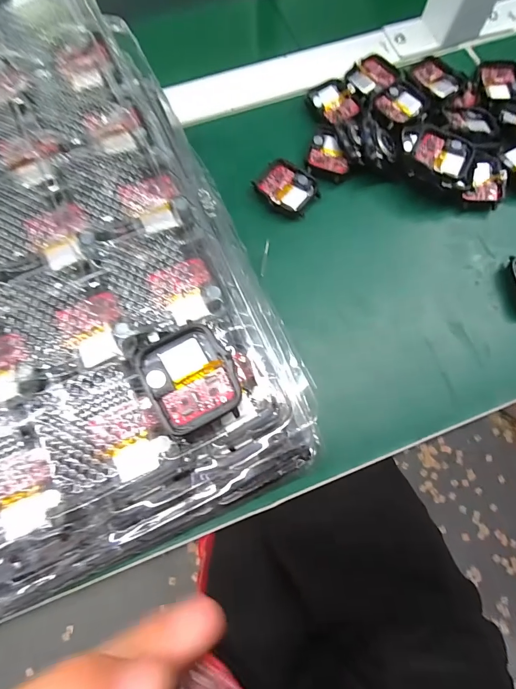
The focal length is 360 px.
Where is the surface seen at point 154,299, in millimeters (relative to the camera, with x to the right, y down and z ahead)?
(-50, -22, 176)

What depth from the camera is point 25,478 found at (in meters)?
0.16

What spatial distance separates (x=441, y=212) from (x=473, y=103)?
100mm

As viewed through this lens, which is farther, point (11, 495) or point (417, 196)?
point (417, 196)

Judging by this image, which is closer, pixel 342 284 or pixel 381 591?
pixel 342 284

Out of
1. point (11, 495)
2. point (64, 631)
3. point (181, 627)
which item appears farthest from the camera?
point (64, 631)

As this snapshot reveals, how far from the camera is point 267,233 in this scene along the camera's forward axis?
0.892 feet

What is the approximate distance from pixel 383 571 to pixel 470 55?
46.9cm

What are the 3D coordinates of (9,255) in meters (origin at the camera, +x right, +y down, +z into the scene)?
(-0.123, -0.044, 0.179)

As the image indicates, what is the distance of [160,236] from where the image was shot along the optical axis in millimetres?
184

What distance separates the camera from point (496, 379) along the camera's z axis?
9.85 inches

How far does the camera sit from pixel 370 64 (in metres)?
0.32

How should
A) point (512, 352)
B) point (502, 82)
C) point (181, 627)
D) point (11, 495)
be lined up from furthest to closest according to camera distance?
point (502, 82) > point (512, 352) > point (11, 495) > point (181, 627)

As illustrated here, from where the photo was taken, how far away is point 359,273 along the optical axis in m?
0.27

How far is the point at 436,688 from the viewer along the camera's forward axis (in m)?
0.27

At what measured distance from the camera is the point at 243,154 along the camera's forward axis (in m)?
0.29

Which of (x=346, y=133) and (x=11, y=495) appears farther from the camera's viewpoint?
(x=346, y=133)

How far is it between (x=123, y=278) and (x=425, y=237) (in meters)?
0.23

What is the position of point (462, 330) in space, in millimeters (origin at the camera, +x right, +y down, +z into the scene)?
(147, -10, 260)

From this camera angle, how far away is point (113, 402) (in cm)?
16.6

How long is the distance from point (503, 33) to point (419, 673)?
0.55 meters

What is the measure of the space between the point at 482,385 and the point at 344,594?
219 millimetres
